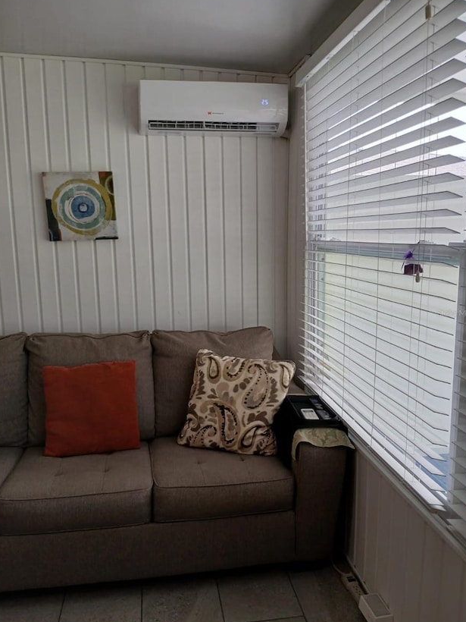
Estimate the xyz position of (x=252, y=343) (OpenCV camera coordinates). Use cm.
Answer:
(10, 17, 276)

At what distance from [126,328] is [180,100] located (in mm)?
1264

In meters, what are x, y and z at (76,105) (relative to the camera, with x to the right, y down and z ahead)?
(-0.83, -1.10, 2.77)

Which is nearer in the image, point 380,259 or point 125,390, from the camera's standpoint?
point 380,259

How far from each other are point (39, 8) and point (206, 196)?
120 cm

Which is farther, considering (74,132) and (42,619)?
(74,132)

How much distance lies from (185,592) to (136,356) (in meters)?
1.09

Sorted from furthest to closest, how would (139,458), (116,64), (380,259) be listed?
1. (116,64)
2. (139,458)
3. (380,259)

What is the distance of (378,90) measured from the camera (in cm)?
190

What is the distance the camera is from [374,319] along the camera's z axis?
6.70 feet

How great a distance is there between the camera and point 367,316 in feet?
6.90

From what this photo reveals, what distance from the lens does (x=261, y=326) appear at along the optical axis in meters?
3.00

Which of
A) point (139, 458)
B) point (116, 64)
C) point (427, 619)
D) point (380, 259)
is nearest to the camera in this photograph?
point (427, 619)

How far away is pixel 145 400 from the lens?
8.51 ft

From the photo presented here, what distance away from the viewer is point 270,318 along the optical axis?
3.14 m

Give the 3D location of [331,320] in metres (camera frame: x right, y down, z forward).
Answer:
(0.48, 0.05, 2.53)

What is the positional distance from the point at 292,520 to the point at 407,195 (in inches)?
54.4

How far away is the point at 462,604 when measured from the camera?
4.70 feet

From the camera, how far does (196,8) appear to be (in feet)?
6.95

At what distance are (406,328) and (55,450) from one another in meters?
1.62

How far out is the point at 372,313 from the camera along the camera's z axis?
6.77ft

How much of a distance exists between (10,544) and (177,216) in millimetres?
1801
